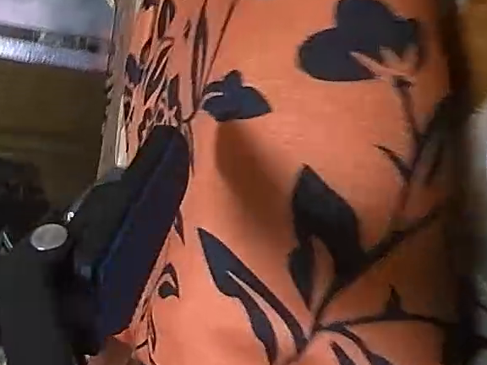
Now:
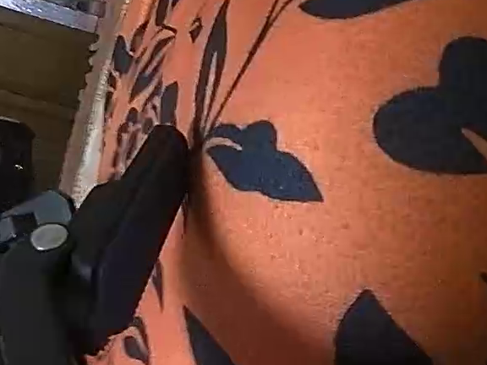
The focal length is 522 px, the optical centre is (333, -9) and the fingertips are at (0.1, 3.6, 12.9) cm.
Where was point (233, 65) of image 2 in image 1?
[213, 43]
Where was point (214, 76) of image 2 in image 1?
[201, 56]
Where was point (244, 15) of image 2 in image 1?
[217, 8]
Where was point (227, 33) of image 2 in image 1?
[207, 25]
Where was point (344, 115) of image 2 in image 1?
[280, 55]
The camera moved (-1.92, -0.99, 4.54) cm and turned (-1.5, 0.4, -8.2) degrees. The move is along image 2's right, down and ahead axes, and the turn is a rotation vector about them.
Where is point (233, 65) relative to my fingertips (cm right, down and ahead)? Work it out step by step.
In image 1: (213, 43)
Lens distortion: small
Corrected for the turn = (213, 43) rotated by (1.5, -0.4, 8.2) degrees = (204, 11)
Parallax in y = 11 − 65 = -54 px
Pixels from centre = 11 − (-9) = 20 px
Depth = (focal length × move down − pixels from centre × move ahead) / parallax = (522 × (-0.99) − 20 × 4.54) / (-54) = (-516.78 − 90.8) / (-54) = -607.58 / (-54) = 11.3 cm
Right of the camera = (x − centre x) × depth / focal length = (233 − 333) × 11.3 / 522 = -2.2 cm
Down from the camera = (y − centre y) × depth / focal length = (65 − (-9)) × 11.3 / 522 = 1.6 cm
From the fingertips = (right, down, depth) − fingertips = (-2.2, 1.6, 11.3) − (0.1, 3.6, 12.9) = (-2.3, -2.0, -1.6) cm
Would closing now pinch that exact spot? no
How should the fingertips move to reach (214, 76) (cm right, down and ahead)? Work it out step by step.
In image 1: (201, 56)
Lens distortion: small
Corrected for the turn = (201, 56) rotated by (1.5, -0.4, 8.2) degrees = (191, 23)
Parallax in y = 23 − 76 = -53 px
Pixels from centre = 23 − (-9) = 32 px
Depth = (focal length × move down − pixels from centre × move ahead) / parallax = (522 × (-0.99) − 32 × 4.54) / (-53) = (-516.78 − 145.28) / (-53) = -662.06 / (-53) = 12.5 cm
Right of the camera = (x − centre x) × depth / focal length = (214 − 333) × 12.5 / 522 = -2.8 cm
Down from the camera = (y − centre y) × depth / focal length = (76 − (-9)) × 12.5 / 522 = 2.0 cm
From the fingertips = (right, down, depth) − fingertips = (-2.8, 2.0, 12.5) − (0.1, 3.6, 12.9) = (-2.9, -1.6, -0.4) cm
Would closing now pinch that exact spot? maybe
